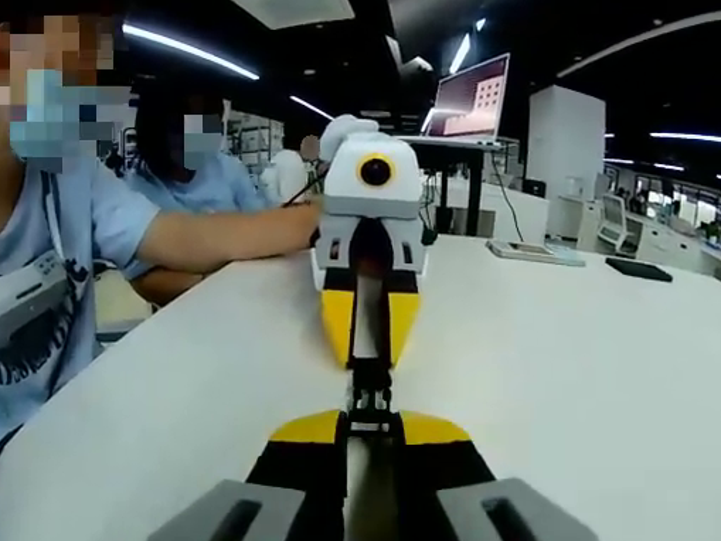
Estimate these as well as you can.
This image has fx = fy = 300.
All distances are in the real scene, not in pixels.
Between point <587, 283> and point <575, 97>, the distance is 5045 millimeters.
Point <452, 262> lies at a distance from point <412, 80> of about 1305 millimeters.
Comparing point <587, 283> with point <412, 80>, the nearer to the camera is point <587, 283>.
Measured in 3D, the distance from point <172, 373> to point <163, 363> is 15 millimeters.
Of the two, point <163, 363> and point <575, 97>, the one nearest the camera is point <163, 363>.
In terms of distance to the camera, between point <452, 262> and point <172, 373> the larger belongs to point <452, 262>.
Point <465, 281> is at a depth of 304 millimeters.
